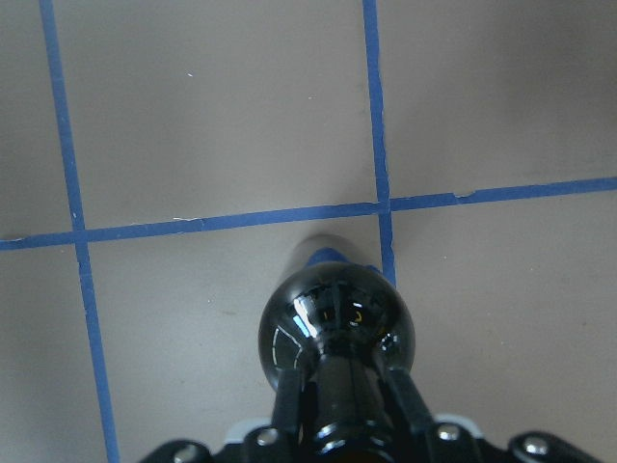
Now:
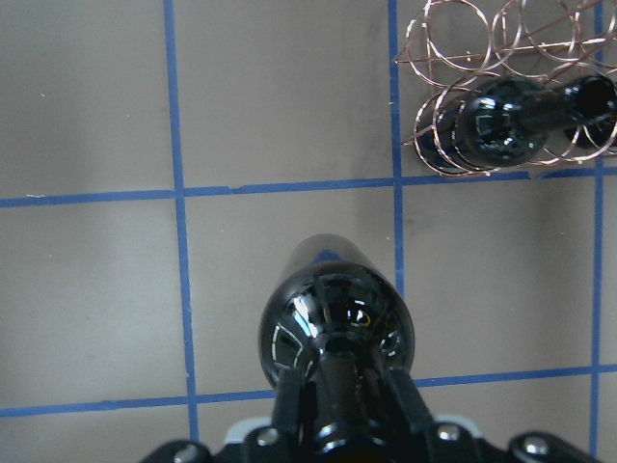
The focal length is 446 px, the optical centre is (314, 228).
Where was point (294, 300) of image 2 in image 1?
moved
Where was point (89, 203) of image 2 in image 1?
[259, 224]
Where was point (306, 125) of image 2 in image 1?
[568, 99]
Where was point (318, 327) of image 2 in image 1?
moved
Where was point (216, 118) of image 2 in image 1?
[437, 94]
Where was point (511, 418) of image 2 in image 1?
out of view
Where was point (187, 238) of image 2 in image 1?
[396, 269]
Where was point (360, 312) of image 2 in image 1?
moved
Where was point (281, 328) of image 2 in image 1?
moved
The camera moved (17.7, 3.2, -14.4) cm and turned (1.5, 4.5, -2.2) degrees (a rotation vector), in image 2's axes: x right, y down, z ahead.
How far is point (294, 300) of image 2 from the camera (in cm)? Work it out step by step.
Match in image 1: it moved, so can't triangulate
Depth by eye ≈ 21.4 cm
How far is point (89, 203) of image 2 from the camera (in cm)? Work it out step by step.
Match in image 1: (259, 224)
Lens distortion: small
Without the rotation = (259, 224) rotated by (-1.5, -4.5, 2.2) degrees = (223, 233)
Disparity in x = 223 − 89 = 134 px
Pixels from centre = 223 − 314 = -91 px
Depth = (focal length × move right − pixels from centre × move ahead) / disparity = (446 × 17.7 − (-91) × (-14.4)) / 134 = (7894.2 − 1310.4) / 134 = 6583.8 / 134 = 49.1 cm
